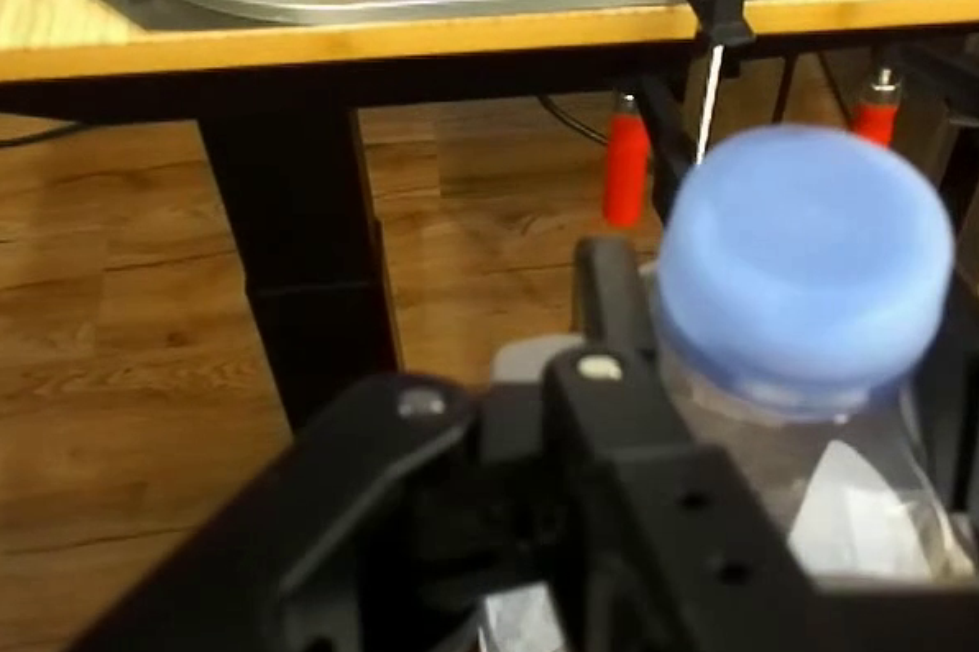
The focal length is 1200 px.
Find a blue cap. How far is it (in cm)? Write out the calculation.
Location: (808, 225)
Edge pixels: (755, 403), (853, 136)
Span in pixels = sqrt((853 - 755)^2 + (403 - 136)^2) = 284 px
True span: about 3.5 cm
Distance from the camera = focal length * true span / span in pixels = 1200 * 3.5 / 284 = 14.8 cm
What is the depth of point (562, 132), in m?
1.70
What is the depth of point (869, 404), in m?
0.14
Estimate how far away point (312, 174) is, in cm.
63.4
